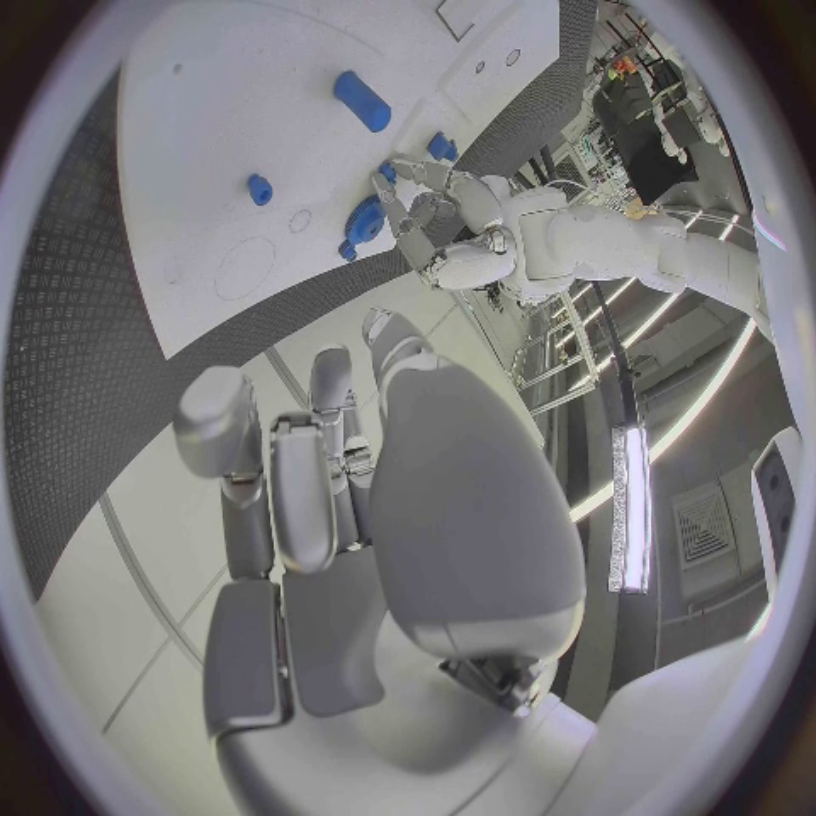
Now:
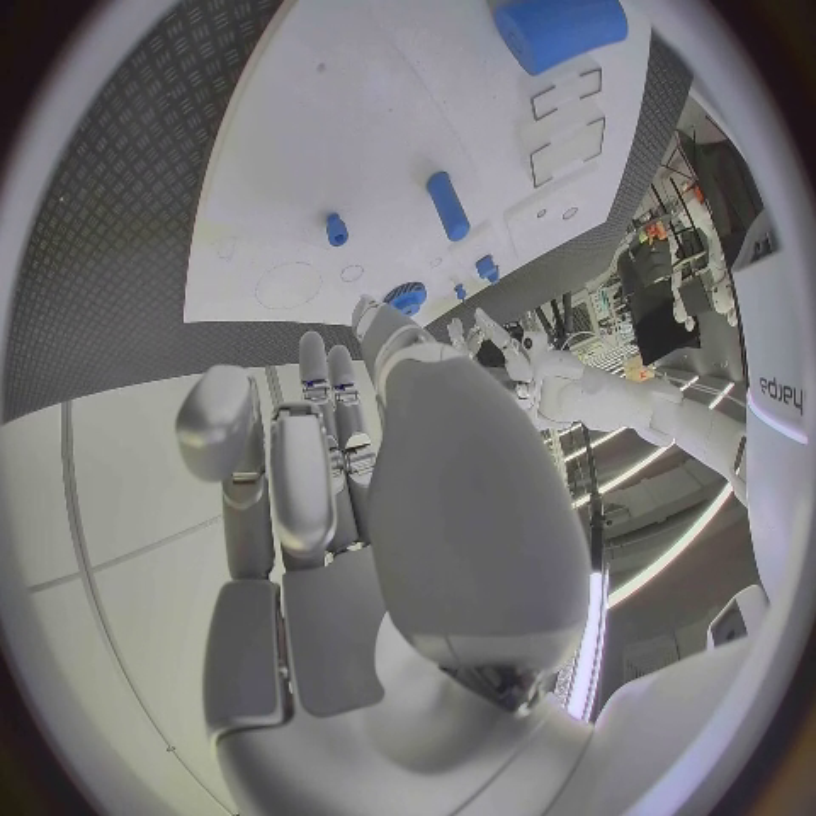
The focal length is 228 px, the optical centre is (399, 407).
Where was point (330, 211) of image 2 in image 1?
[247, 176]
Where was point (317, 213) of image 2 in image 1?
[236, 185]
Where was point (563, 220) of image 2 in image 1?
[508, 67]
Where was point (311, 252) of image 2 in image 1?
[250, 224]
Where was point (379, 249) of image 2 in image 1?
[316, 182]
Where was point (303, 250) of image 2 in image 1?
[241, 228]
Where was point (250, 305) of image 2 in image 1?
[217, 307]
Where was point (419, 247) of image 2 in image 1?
[357, 159]
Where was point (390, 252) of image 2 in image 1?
[329, 180]
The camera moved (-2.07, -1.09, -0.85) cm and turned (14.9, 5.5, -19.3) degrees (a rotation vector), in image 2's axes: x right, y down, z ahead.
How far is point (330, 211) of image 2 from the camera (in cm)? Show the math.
Match in image 1: (247, 176)
Lens distortion: too large to triangulate
Depth by eye ≈ 13.4 cm
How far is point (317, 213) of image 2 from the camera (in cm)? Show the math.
Match in image 1: (236, 185)
Lens distortion: too large to triangulate
Depth by eye ≈ 13.1 cm
